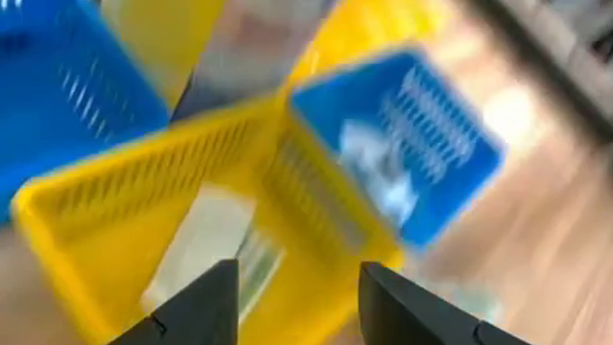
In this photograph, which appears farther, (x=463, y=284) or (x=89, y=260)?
(x=463, y=284)

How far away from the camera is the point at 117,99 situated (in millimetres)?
225

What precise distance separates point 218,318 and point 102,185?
13.8 cm

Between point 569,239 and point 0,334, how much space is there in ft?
1.52

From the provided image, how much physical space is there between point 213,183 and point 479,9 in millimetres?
497

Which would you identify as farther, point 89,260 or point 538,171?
point 538,171

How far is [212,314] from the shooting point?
0.242 feet

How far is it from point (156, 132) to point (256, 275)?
0.10 m

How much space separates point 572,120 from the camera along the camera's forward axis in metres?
0.59

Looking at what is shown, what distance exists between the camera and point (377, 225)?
0.24 metres

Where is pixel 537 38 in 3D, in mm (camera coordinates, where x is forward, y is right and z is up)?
(626, 291, 168)

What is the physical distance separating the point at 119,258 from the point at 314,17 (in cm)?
14.6

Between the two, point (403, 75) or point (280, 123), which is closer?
point (280, 123)

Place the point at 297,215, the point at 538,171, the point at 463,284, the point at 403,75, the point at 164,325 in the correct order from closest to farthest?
the point at 164,325
the point at 297,215
the point at 463,284
the point at 403,75
the point at 538,171

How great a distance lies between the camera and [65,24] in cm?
23.2

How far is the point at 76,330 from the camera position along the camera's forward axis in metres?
0.19

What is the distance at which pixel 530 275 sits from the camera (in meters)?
0.39

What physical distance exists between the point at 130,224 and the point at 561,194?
432 mm

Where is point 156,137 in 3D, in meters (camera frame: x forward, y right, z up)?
(0.201, -0.067, 0.015)

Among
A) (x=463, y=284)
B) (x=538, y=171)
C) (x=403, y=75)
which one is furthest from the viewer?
(x=538, y=171)

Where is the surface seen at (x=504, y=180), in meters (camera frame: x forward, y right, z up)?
(0.447, 0.184, -0.008)

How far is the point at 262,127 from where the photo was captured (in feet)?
0.87

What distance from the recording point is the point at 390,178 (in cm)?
34.3
